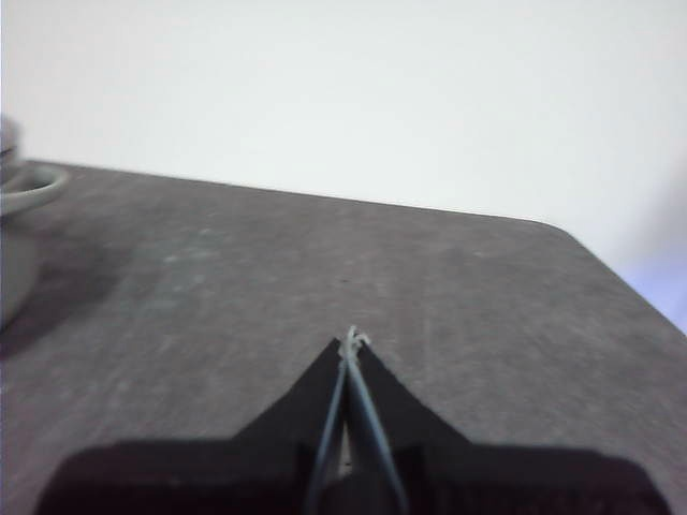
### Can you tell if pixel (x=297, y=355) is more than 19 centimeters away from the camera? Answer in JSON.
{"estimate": true}

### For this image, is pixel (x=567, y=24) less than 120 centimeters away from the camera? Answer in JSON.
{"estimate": true}

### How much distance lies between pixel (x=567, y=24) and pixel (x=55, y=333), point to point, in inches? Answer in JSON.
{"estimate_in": 27.6}

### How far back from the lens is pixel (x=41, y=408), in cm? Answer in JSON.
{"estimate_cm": 31.2}

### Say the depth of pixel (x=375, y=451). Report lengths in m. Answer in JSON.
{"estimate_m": 0.087}

